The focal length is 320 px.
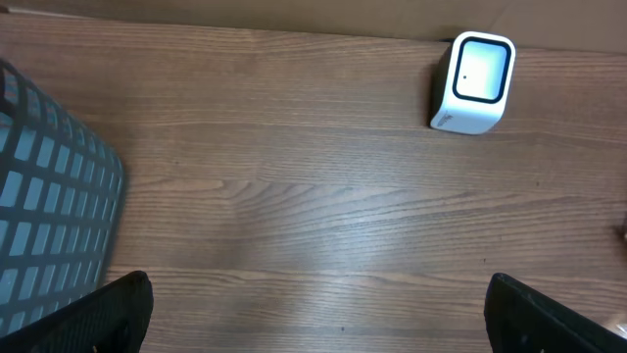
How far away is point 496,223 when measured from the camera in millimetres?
470

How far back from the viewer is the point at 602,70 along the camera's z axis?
0.54m

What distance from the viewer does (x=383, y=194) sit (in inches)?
18.47

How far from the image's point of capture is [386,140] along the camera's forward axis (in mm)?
488

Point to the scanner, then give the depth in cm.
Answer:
(473,83), 43.8 cm

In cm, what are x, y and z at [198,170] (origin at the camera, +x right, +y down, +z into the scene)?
(-17.0, -1.1, 46.1)

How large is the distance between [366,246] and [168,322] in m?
0.28

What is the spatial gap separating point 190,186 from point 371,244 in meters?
0.27

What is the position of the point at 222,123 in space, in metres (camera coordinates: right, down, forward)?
(-0.140, -0.082, 0.479)

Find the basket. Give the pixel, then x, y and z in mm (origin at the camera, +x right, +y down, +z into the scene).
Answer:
[49,226], at (-237, 43, 280)

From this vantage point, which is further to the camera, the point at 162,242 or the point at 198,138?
the point at 198,138

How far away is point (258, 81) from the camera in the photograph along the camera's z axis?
49.8cm

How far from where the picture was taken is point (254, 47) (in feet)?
1.68

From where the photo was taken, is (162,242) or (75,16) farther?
(75,16)

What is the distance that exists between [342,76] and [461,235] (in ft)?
0.99

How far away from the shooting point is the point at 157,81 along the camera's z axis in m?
0.49

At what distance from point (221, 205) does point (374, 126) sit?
0.845 ft

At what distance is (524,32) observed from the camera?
50.8 centimetres

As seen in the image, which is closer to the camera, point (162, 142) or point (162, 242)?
point (162, 242)
